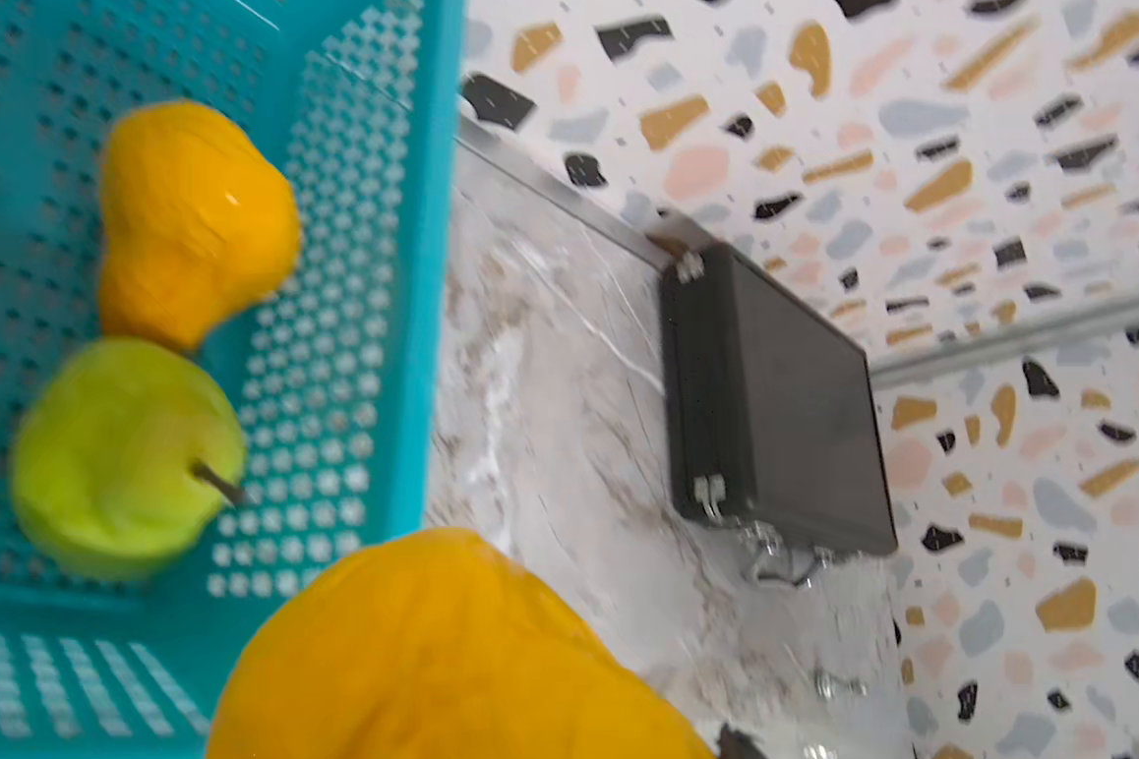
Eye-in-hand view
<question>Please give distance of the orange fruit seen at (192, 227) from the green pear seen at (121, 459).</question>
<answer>I get 3.3 inches.</answer>
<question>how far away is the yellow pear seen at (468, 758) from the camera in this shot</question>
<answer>2.9 inches from the camera.</answer>
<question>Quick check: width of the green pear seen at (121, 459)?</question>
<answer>Somewhere near 2.6 inches.</answer>
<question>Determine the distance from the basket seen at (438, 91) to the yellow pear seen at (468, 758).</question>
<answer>Somewhere around 9.5 inches.</answer>
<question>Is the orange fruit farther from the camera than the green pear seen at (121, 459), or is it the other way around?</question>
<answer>Farther: the orange fruit</answer>
